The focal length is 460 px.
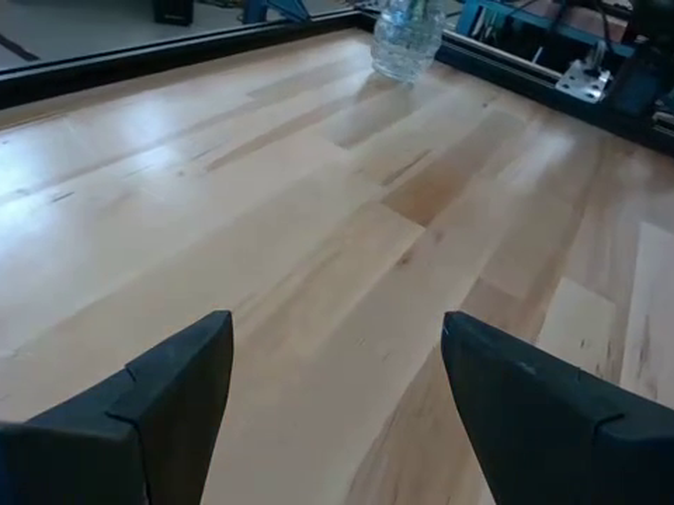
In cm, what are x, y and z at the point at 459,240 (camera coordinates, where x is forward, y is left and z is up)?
(30.9, -8.1, 0.8)

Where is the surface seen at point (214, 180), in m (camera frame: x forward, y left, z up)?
(0.291, 0.080, 0.047)

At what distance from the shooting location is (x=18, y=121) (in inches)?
11.26

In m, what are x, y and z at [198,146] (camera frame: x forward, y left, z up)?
(0.317, 0.099, 0.075)

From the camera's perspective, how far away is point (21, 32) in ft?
7.771

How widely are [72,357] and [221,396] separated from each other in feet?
0.391

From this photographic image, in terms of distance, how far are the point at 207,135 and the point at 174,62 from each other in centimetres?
12.9

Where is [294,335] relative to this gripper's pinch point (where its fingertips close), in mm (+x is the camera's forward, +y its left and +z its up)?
(105, 22, -19)

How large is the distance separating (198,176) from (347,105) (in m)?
0.196

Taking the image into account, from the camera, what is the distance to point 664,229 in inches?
15.77

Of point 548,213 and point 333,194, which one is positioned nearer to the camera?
point 333,194

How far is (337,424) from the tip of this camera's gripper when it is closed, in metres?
0.092

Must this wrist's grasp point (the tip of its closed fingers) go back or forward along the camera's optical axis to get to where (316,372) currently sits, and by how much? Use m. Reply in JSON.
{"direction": "forward", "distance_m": 0.093}

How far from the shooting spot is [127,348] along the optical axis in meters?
0.186

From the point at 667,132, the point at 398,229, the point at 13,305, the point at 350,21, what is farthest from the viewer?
the point at 350,21

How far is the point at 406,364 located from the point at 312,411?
55 mm

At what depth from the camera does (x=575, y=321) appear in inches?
10.85

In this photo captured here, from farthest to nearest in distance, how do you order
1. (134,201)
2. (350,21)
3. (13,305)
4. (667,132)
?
(350,21)
(667,132)
(134,201)
(13,305)

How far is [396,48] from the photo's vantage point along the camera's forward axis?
47.6cm

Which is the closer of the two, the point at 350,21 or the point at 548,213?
the point at 548,213

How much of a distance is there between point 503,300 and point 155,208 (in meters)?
0.210

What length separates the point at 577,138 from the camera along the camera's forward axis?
0.522m

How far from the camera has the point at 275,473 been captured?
0.541 ft

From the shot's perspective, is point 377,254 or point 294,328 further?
point 377,254

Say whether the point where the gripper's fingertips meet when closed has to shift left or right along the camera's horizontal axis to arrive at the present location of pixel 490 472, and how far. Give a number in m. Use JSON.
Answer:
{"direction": "right", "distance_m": 0.028}

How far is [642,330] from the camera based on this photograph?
28.6 centimetres

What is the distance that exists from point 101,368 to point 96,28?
3.171 metres
